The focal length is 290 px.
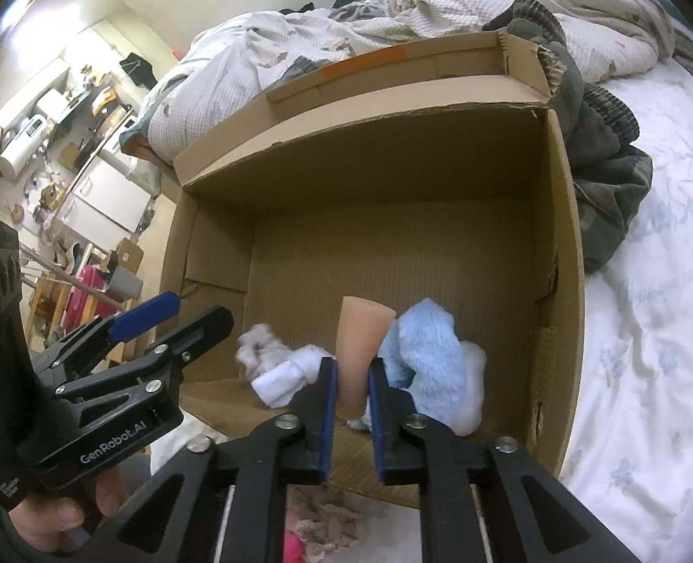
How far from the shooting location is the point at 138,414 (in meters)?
0.074

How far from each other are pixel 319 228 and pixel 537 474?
0.815ft

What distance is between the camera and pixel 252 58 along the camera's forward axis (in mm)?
446

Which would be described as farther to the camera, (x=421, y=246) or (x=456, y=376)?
(x=421, y=246)

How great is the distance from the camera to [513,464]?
0.173 feet

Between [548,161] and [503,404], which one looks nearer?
[548,161]

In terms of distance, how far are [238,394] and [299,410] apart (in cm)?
17.1

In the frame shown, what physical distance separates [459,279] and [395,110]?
123mm

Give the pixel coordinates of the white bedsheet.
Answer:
(660, 344)

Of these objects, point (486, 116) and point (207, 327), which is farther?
point (207, 327)

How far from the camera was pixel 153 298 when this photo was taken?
168mm

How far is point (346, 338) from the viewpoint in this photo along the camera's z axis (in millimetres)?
114

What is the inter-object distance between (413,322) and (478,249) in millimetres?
80

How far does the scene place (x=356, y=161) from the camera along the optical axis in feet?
0.569

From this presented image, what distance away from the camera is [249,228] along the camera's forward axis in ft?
0.972

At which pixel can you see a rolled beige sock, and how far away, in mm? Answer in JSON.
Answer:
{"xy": [359, 349], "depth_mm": 113}

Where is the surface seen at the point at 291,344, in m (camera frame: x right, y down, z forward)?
(-0.050, 0.057, 0.253)

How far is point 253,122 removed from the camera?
294 millimetres

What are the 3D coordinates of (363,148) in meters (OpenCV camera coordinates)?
(0.010, -0.079, 0.157)
